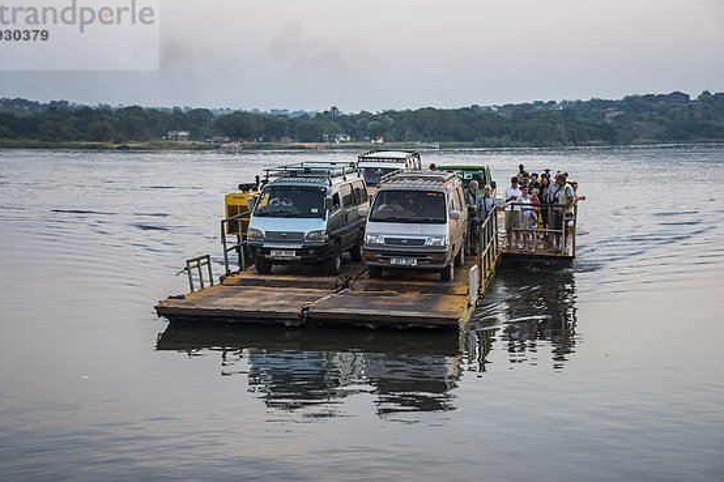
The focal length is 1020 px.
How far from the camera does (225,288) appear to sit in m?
20.1

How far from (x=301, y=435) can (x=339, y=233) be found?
891cm

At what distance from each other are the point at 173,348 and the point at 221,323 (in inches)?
45.1

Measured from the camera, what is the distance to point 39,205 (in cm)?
5149

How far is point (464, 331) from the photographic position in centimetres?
1896

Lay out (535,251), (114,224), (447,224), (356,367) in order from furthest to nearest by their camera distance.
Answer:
1. (114,224)
2. (535,251)
3. (447,224)
4. (356,367)

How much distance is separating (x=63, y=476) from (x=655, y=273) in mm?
19403

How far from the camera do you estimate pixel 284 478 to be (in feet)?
36.8

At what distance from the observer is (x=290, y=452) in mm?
12102

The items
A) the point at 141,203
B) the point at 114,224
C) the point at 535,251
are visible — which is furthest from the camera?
the point at 141,203

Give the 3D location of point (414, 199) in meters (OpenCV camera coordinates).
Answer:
(1.06, -0.84, 20.41)

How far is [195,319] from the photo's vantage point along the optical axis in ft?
60.0

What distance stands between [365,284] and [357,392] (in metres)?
5.44

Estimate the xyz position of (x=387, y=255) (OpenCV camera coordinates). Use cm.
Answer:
(50, 28, 1985)

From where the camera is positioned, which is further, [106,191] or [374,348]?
[106,191]

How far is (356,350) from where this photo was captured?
17.3 meters

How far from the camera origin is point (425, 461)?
1184cm

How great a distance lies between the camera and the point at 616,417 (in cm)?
1363

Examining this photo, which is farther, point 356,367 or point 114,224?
point 114,224

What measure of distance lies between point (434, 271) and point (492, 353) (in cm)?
307

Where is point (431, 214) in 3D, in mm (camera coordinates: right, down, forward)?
(1376, -514, 20087)

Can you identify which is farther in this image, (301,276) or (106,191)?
(106,191)

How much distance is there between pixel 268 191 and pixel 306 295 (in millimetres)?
3001
